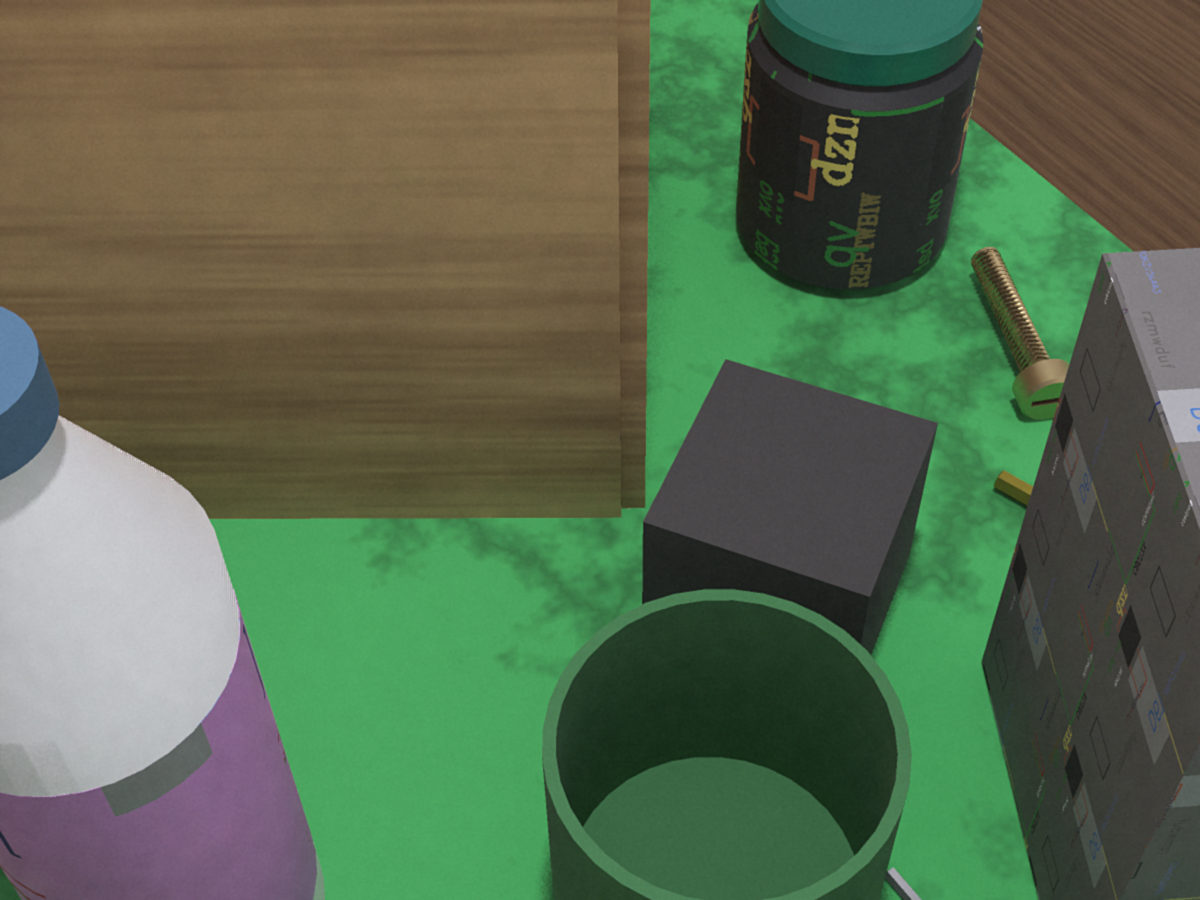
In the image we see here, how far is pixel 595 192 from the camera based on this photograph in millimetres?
409

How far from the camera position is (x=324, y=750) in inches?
18.17

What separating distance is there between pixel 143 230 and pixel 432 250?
0.231 ft

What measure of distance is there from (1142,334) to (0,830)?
0.798ft

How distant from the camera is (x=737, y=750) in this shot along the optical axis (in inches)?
17.70

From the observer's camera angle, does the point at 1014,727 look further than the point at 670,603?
Yes

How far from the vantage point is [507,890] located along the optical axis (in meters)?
0.44

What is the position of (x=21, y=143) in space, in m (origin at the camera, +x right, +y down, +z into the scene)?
(-0.134, -0.071, 0.398)

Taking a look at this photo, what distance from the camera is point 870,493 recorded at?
1.439 ft

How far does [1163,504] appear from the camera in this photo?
326mm

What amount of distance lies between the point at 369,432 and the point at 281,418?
2.4 centimetres

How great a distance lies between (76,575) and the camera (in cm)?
29.5

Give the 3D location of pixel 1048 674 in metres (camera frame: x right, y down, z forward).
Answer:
(0.107, 0.054, 0.410)

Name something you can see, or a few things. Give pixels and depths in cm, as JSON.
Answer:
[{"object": "bolt", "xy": [1020, 338], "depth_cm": 53.5}]

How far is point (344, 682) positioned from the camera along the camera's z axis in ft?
1.56

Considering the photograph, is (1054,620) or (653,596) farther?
(653,596)

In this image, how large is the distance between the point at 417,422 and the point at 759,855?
0.15 meters
